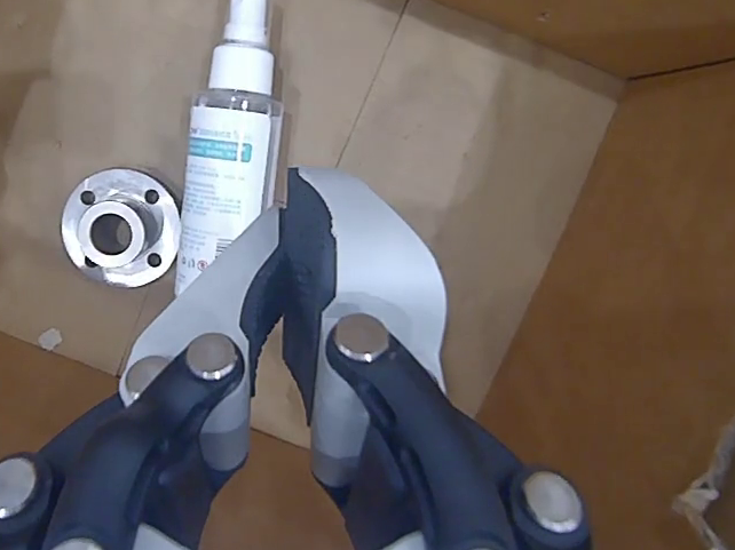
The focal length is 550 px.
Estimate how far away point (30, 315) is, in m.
0.268
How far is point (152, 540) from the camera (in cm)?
6.2
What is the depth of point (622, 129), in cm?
23.9
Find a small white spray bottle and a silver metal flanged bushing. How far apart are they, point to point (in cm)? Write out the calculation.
Small white spray bottle: pixel (235, 117), depth ≈ 21.7 cm
Silver metal flanged bushing: pixel (117, 225), depth ≈ 25.1 cm
Gap in the image plane ≈ 7.1 cm
Depth gap = 25.1 − 21.7 = 3.4 cm
Straight-line distance = √(gap in the image plane² + depth gap²) = √(7.1² + 3.4²) = 7.9 cm
